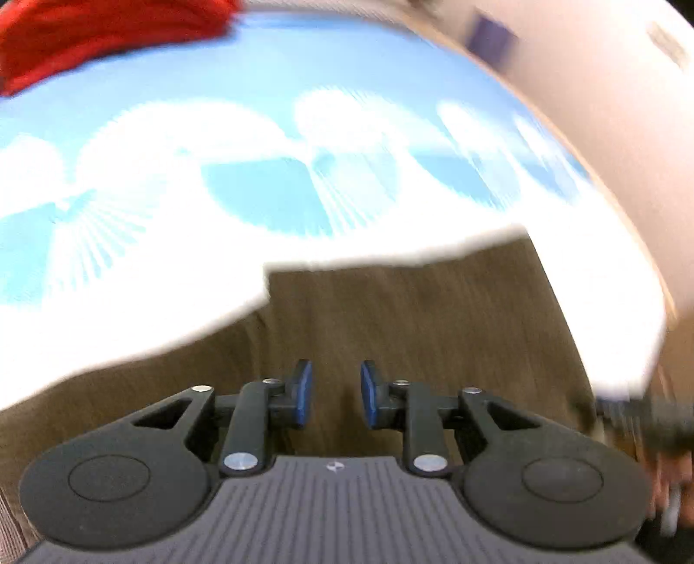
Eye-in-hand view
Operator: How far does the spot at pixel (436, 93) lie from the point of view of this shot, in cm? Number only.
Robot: 63.3
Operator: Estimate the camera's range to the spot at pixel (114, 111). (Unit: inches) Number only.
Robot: 13.6
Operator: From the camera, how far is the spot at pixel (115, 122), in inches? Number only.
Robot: 13.2
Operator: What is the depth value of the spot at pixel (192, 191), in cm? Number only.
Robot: 31.0
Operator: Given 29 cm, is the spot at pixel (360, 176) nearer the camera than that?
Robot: No.
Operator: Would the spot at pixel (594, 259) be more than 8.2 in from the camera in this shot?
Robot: Yes.
